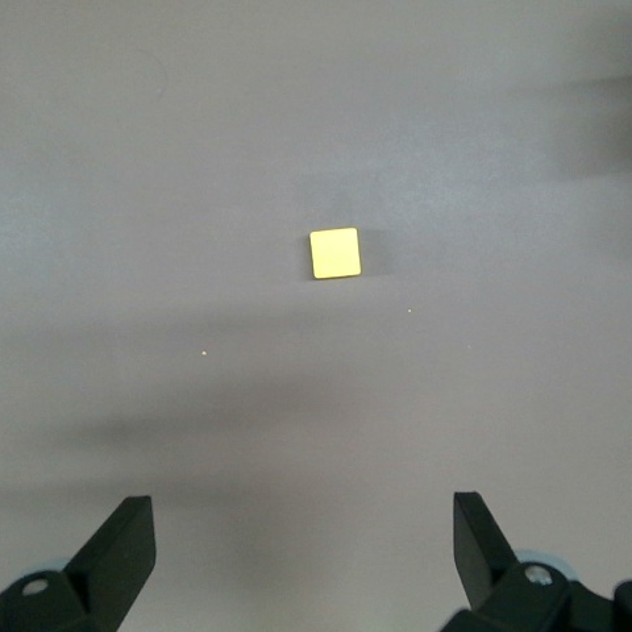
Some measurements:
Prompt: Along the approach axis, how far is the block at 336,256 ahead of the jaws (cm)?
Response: 38.8 cm in the pointing direction.

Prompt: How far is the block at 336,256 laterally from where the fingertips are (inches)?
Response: Should be 0.5 in to the right.

